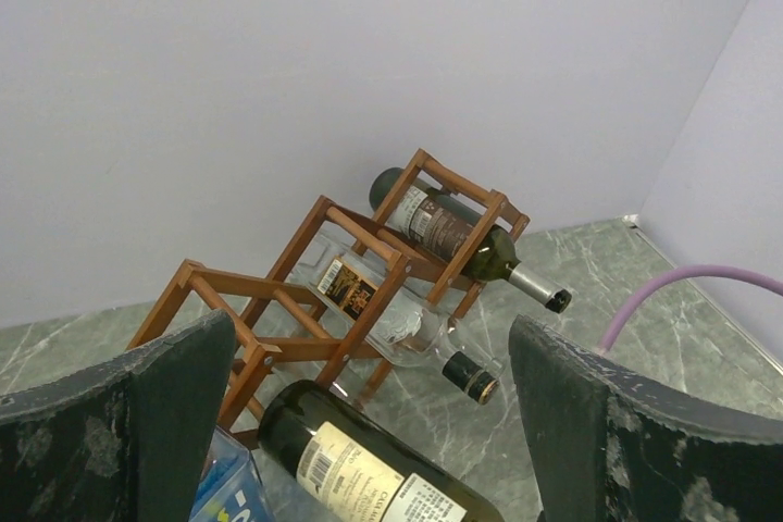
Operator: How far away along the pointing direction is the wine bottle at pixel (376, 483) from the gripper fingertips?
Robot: 0.009 meters
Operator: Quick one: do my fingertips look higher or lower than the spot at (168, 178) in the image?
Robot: lower
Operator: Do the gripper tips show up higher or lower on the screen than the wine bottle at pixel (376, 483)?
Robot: higher
